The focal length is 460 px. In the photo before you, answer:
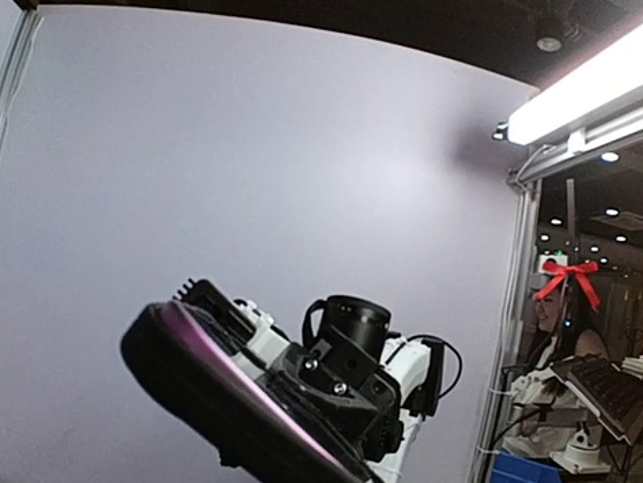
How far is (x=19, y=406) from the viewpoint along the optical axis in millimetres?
717

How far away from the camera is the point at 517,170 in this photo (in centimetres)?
76.8

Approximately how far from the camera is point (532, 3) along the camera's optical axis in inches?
89.28

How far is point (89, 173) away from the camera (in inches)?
29.84

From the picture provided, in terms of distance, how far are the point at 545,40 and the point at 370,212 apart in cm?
214.4

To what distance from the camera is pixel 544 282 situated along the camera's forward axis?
0.750 m

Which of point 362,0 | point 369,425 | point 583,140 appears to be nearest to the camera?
point 369,425

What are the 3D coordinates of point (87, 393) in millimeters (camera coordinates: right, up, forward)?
(-430, -264, 727)

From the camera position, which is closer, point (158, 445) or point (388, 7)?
point (158, 445)

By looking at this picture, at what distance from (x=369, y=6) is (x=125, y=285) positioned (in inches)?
101.52

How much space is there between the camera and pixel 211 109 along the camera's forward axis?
0.776m

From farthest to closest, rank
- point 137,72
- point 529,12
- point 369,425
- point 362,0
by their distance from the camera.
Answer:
point 362,0
point 529,12
point 137,72
point 369,425

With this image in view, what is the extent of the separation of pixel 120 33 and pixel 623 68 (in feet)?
2.745

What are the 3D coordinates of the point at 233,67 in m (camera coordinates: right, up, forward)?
(-0.162, 0.315, 0.783)

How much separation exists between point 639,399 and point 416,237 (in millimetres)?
566

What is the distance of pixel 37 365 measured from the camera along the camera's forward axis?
726 mm

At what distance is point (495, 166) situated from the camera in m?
0.791

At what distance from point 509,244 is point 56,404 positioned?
89.2 centimetres

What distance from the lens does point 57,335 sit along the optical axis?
28.86 inches

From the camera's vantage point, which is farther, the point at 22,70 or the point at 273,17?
the point at 273,17

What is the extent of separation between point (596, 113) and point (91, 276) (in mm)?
819

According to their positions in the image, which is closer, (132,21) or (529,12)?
(132,21)

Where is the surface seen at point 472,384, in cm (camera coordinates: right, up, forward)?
(27.0, -25.5, 76.1)
